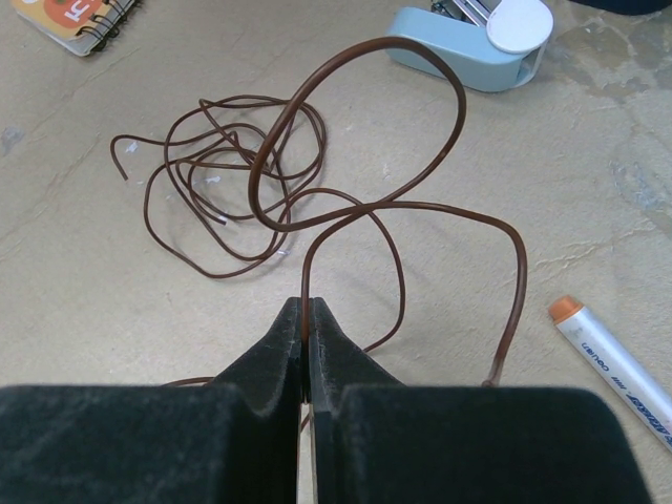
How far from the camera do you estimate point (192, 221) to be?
22.5cm

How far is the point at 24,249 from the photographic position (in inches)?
9.37

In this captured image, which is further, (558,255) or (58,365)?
(58,365)

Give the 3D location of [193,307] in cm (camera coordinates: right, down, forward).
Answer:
(-6.8, 2.6, 21.3)

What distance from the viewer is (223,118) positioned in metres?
0.238

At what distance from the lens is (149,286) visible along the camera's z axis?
220 millimetres

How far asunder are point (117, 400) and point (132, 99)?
0.259 metres

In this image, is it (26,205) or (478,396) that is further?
(26,205)

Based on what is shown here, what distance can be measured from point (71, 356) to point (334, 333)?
0.565ft

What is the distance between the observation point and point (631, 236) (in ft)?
0.625

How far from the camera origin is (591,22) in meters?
0.218

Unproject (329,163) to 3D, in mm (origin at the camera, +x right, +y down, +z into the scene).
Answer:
(-4, -43, 221)

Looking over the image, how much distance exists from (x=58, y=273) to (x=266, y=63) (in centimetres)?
15.6

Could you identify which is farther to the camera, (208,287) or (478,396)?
(208,287)

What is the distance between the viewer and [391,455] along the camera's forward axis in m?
0.031

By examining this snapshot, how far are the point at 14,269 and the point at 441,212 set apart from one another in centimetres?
22.5

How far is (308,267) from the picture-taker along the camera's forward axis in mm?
205
